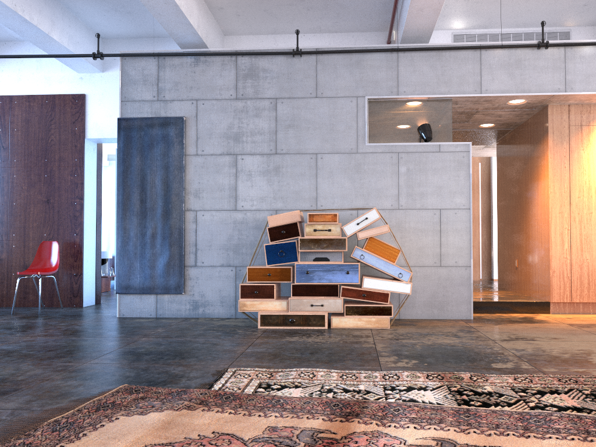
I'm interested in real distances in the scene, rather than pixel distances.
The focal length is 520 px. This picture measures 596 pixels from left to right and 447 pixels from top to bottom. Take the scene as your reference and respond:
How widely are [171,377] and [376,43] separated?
18.8ft

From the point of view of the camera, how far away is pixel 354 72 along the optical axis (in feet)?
20.9

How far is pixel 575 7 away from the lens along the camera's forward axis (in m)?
6.66

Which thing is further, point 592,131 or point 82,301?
point 82,301

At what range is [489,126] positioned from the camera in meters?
7.87

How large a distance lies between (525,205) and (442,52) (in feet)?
8.71

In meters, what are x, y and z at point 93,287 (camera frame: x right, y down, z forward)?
(-3.46, 0.81, 7.88)

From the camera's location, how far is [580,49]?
6.21 metres

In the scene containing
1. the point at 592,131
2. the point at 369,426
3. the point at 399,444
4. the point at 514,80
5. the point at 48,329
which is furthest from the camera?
the point at 592,131

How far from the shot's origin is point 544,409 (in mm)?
2689

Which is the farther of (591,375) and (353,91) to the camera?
(353,91)

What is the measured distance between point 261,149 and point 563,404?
4.61 meters

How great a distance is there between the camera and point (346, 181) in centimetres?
633

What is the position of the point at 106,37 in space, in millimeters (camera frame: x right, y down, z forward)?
(-3148, -2903, 7586)

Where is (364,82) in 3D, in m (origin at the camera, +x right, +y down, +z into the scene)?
(0.54, -1.87, 6.35)

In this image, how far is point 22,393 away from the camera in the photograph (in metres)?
3.07

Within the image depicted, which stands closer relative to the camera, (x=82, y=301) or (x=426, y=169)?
(x=426, y=169)

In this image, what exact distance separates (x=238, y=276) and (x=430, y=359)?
10.1ft

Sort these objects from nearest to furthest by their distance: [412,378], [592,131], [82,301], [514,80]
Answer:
1. [412,378]
2. [514,80]
3. [592,131]
4. [82,301]

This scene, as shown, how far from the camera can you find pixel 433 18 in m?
5.85

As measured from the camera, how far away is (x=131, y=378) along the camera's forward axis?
341cm

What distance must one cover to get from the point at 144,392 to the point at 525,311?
17.2 feet

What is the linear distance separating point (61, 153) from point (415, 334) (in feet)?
19.1
